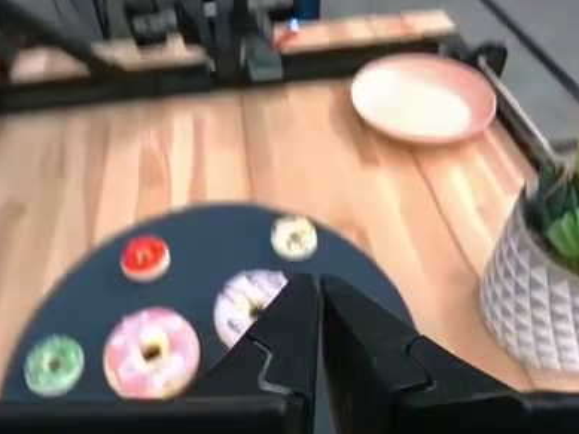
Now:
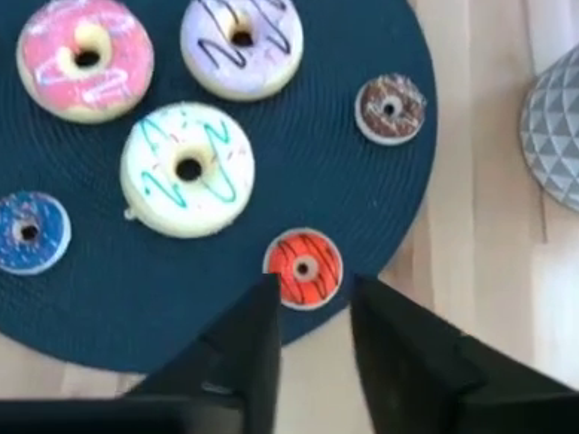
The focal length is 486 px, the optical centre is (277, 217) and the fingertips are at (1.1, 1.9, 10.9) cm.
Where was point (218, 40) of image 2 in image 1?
[240, 317]
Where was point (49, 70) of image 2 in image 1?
[127, 367]
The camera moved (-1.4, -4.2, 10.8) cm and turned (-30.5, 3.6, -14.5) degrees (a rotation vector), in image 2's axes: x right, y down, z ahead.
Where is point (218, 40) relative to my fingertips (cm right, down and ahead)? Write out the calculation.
In image 1: (240, 317)
Lens distortion: small
With the camera's turn undone = (240, 317) rotated by (30.5, -3.6, 14.5) degrees = (216, 36)
Parallax in y = 36 - 40 = -4 px, too small to triangulate
Depth ≈ 31.1 cm
Right of the camera = (x - centre x) · depth / focal length = (218 - 277) · 31.1 / 486 = -3.8 cm
Down from the camera = (y - centre y) · depth / focal length = (40 - 217) · 31.1 / 486 = -11.3 cm
Offset = (right, down, depth) - fingertips = (-3.8, -11.3, 31.1) - (1.1, 1.9, 10.9) = (-4.9, -13.2, 20.2) cm
Would the fingertips close on that exact spot? no
